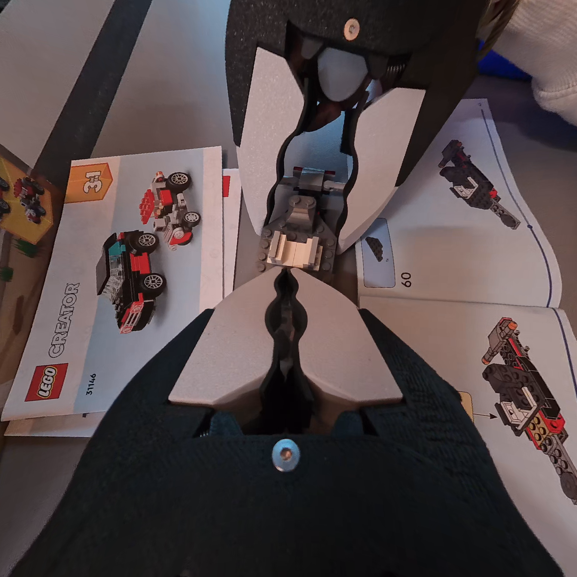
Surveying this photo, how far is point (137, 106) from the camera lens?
233 mm

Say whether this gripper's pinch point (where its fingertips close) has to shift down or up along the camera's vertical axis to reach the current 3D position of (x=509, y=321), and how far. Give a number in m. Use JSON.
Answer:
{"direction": "down", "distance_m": 0.030}

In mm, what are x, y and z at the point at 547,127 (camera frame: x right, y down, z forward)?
(218, -136, 204)

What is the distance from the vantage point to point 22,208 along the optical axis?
162 millimetres

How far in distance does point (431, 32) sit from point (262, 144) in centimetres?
7.8

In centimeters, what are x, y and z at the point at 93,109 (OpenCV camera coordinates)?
(-18.8, -17.3, 23.4)

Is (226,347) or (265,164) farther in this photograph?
(265,164)

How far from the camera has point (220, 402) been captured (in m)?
0.06

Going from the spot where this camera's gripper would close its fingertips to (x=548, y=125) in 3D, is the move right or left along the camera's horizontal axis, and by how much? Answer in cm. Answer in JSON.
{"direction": "right", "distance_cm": 22.1}

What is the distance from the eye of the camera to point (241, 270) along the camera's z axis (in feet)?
0.56

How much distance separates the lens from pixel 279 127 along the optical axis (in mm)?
120

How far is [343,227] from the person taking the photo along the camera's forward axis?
14.6 cm

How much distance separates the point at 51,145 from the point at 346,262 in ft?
0.93

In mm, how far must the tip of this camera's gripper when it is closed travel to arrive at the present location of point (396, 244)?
84

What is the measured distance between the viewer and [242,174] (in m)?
0.14

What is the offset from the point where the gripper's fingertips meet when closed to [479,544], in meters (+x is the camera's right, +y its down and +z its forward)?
(0.031, 0.050, -0.105)

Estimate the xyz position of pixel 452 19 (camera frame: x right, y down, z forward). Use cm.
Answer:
(6.1, -10.0, 9.0)

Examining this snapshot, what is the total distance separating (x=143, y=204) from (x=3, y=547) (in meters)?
0.21

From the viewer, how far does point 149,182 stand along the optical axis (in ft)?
0.65

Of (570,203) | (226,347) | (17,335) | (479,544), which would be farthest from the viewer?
(570,203)

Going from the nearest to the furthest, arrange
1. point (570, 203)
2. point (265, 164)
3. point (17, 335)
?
1. point (265, 164)
2. point (17, 335)
3. point (570, 203)

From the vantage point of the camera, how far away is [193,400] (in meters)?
0.06

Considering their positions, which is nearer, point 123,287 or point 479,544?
point 479,544

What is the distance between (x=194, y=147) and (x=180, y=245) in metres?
0.10

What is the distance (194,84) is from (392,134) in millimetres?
229

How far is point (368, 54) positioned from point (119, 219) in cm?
19.0

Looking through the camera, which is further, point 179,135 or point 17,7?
point 17,7
